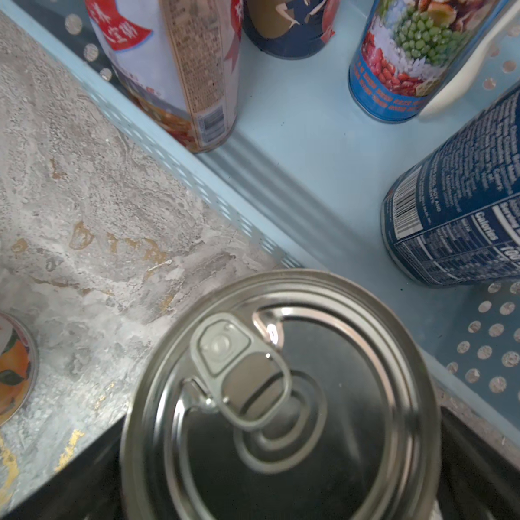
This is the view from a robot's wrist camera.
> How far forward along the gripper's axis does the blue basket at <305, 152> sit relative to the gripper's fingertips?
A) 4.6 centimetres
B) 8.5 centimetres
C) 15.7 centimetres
C
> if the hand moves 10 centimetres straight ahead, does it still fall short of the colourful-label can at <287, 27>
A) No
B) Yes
B
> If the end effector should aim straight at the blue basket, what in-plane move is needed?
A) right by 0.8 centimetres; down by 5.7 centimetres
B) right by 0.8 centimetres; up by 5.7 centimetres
B
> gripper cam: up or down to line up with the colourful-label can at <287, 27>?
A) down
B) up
B
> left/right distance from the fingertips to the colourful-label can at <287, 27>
left by 0.4 centimetres
